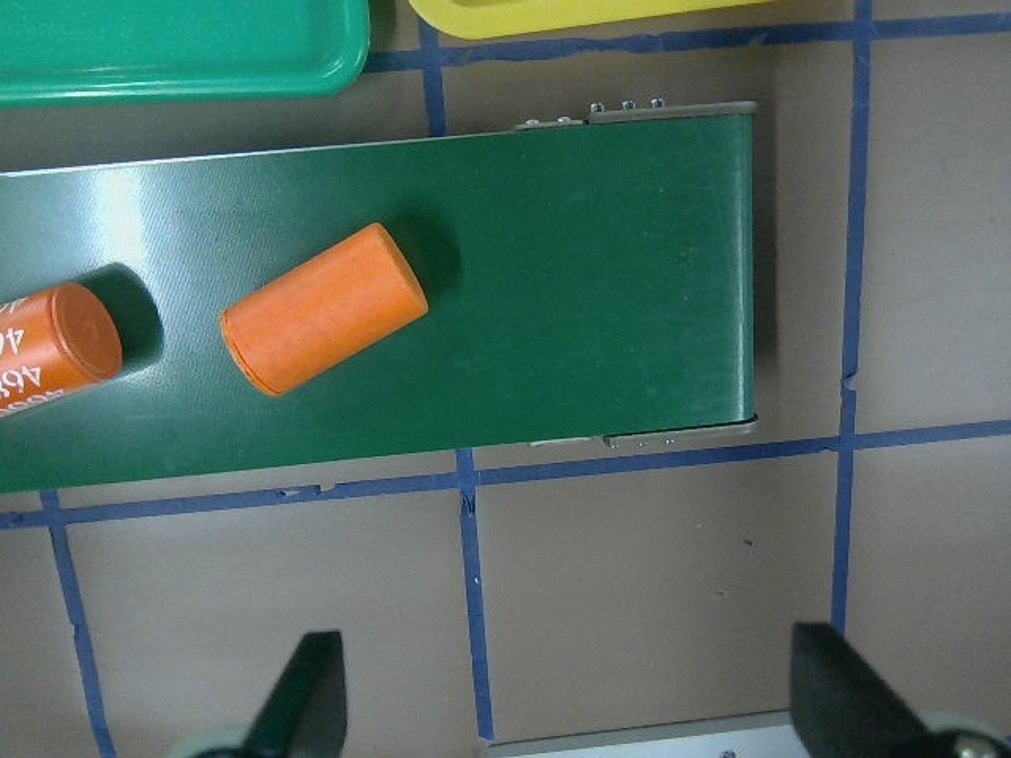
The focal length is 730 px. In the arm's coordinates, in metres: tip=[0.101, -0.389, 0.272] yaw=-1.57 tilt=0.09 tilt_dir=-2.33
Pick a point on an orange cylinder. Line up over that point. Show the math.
Orange cylinder: pixel (342, 300)
Spot straight below the gripper: (506, 423)
Gap right in the image ≈ -0.073 m
Gap up in the image ≈ 0.065 m
Image right, in the arm's axes = (cos(yaw), sin(yaw)) = (cos(-1.57), sin(-1.57)) = (0.001, -1.000)
Image up, in the arm's axes = (-sin(yaw), cos(yaw)) = (1.000, 0.001)
Move = gap right × image right + gap up × image up = -0.073 × (0.001, -1.000) + 0.065 × (1.000, 0.001) = (0.065, 0.073) m
Goal = tip + move = (0.101, -0.389) + (0.065, 0.073) = (0.166, -0.316) m
Length of the move = √(0.065² + 0.073²) = 0.098 m
Lined up before the move (within 0.02 m)? 0.098 ≥ 0.02, so no
